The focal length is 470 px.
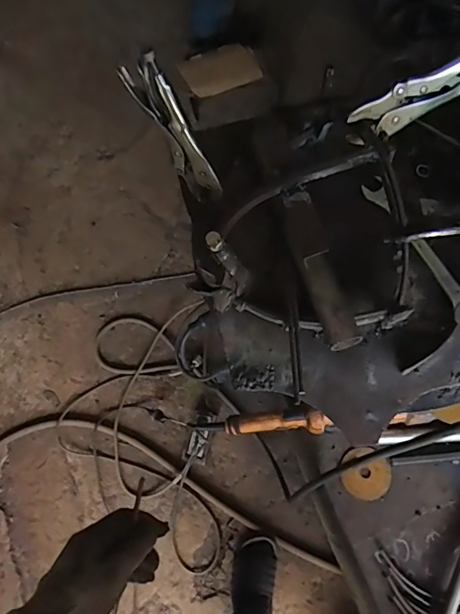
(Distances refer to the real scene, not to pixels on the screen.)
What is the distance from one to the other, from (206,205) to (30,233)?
1.303m

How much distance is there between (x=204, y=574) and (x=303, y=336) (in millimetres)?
938

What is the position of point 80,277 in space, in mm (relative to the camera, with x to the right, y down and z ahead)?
(-482, -95, 1517)

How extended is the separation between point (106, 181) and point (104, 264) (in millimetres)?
349

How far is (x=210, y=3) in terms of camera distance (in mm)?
1688

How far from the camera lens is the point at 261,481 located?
123.5 centimetres

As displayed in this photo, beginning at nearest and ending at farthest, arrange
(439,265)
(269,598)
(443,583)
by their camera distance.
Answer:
(439,265), (443,583), (269,598)

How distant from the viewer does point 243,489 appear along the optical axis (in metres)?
1.237

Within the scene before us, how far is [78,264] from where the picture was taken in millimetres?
1542

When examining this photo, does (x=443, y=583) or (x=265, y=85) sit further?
(x=265, y=85)

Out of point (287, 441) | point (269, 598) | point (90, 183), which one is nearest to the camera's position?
point (269, 598)

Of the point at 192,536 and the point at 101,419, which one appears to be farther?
the point at 101,419

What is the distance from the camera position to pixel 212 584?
1160 mm

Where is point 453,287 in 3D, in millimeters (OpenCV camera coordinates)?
(236, -21, 497)

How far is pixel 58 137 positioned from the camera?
1760 mm

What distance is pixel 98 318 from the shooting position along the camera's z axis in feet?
4.768

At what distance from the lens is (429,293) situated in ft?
1.670

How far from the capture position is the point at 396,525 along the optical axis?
70.7 cm

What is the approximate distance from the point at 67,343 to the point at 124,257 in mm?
339

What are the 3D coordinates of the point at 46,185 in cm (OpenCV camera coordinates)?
(-66.6, -44.0, 171.2)

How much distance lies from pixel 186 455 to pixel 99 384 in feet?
1.135

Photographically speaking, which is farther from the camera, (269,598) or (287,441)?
(287,441)

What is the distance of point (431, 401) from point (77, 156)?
1670mm
